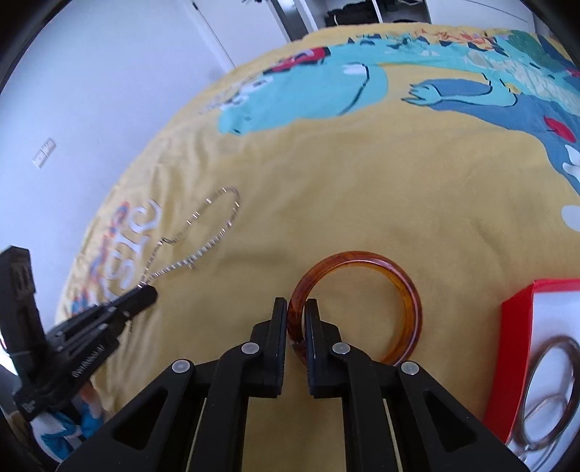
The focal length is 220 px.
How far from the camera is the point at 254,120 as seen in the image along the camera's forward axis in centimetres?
29.9

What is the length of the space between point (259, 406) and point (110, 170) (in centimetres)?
165.7

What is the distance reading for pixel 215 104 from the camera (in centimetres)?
46.2

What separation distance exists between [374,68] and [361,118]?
0.627 feet

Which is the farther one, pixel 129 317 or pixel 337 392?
pixel 129 317

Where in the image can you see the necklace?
[214, 225]

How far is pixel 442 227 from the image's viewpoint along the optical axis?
12.5 cm

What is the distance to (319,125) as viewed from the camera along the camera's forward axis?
0.730 feet

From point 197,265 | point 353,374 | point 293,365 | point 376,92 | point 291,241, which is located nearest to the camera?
point 353,374

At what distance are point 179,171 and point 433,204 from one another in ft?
1.142

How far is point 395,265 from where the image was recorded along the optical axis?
0.117 metres

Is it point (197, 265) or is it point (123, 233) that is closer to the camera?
point (197, 265)

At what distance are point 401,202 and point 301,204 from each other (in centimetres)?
7.9

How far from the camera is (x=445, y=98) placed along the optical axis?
17.5 centimetres

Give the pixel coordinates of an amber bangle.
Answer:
(410, 301)

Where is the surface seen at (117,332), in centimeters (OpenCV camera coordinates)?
(-13.0, 6.1, 11.6)

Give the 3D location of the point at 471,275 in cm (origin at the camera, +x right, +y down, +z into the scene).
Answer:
(10.6, 1.6, 10.3)

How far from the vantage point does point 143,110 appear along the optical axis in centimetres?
113.4

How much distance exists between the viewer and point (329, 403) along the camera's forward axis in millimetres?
104
